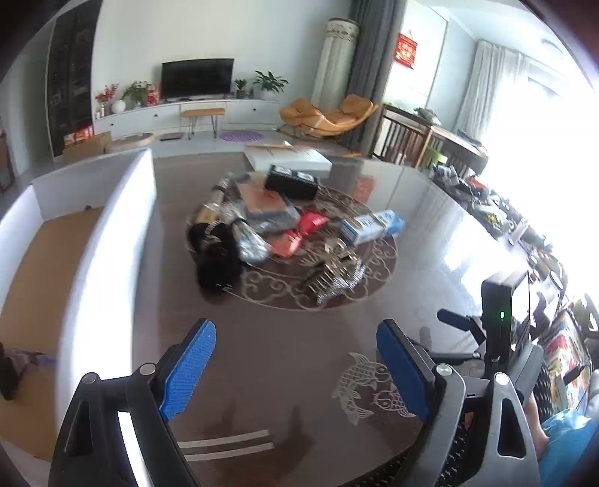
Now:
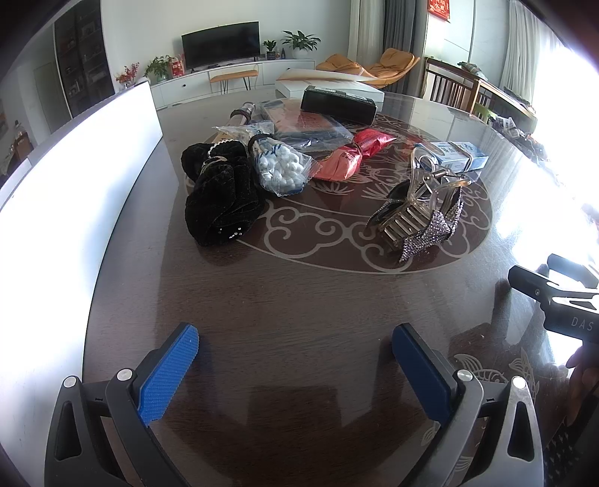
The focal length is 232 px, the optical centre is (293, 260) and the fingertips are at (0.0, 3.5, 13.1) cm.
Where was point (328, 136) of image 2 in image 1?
[281, 217]
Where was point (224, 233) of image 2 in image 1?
[219, 287]
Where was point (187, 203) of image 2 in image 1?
[198, 267]
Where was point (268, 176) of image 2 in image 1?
[245, 254]
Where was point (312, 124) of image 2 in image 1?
[271, 204]
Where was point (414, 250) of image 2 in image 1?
[327, 297]
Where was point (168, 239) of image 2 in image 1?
[182, 286]
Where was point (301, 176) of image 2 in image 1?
[263, 253]
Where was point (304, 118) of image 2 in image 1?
[265, 197]
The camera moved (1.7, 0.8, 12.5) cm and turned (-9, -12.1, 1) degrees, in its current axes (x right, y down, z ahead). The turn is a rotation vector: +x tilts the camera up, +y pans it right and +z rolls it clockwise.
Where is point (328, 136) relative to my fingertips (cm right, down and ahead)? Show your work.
Match in image 1: (281, 217)
Lens distortion: too large to triangulate
Estimated depth: about 22.3 cm
Right of the camera: about 3.7 cm
Down from the camera: about -13.4 cm
Offset = (right, down, depth) - fingertips = (3.7, -13.4, 22.3) - (0.0, 3.5, 13.1) = (3.7, -16.9, 9.2) cm
Between the fingers? no
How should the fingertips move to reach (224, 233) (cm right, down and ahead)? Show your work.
Match in image 1: (219, 287)
Lens distortion: small
Without the rotation = (219, 287) rotated by (9, 12.1, -1) degrees = (271, 251)
Parallax in x = 271 - 224 = 47 px
Pixels from centre = 271 - 293 = -22 px
Depth = (focal length * move right - pixels from centre * move ahead) / parallax = (232 * 1.7 - (-22) * 12.5) / 47 = (394.4 - (-275)) / 47 = 669.4 / 47 = 14.2 cm
Right of the camera: about -4.4 cm
Down from the camera: about -1.7 cm
Offset = (right, down, depth) - fingertips = (-4.4, -1.7, 14.2) - (0.0, 3.5, 13.1) = (-4.4, -5.2, 1.1) cm
Between the fingers? no
